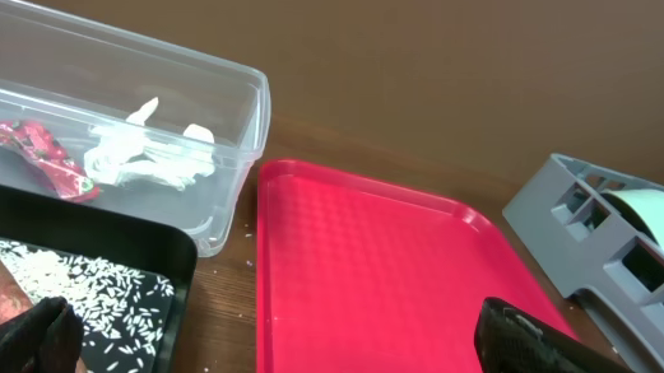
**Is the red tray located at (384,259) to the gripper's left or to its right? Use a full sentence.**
Relative to my fingers, the red tray located at (384,259) is on my right.

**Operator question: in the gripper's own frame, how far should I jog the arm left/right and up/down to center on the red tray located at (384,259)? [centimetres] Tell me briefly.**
It's 10.2 cm to the right and 17.9 cm down.

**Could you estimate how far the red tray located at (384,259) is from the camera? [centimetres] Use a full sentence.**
The z-distance from the camera to the red tray located at (384,259) is 40.1 cm.

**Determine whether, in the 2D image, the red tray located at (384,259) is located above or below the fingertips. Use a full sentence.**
The red tray located at (384,259) appears above the fingertips in the 2D image.

